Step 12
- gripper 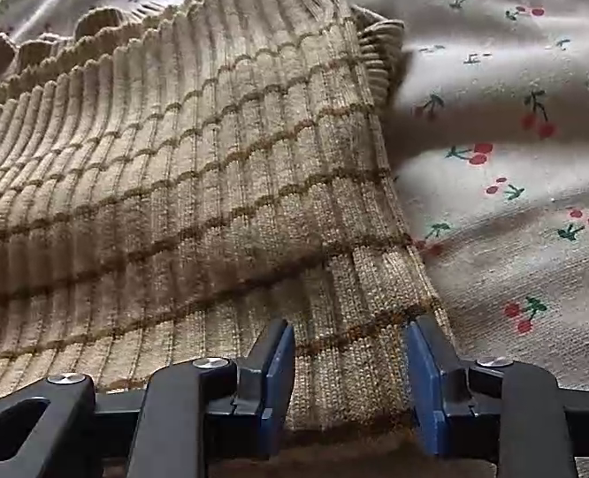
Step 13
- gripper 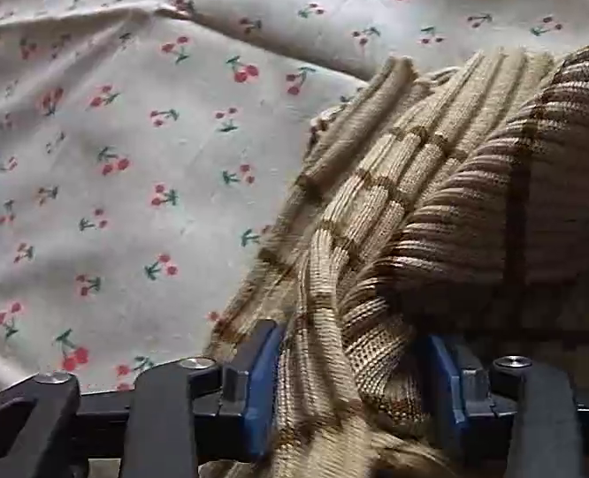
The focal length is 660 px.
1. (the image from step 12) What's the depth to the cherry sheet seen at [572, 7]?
26.2 centimetres.
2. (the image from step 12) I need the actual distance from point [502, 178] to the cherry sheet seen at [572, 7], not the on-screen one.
10.8 centimetres.
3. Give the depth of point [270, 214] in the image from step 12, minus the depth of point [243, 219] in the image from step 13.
-5.2 centimetres.
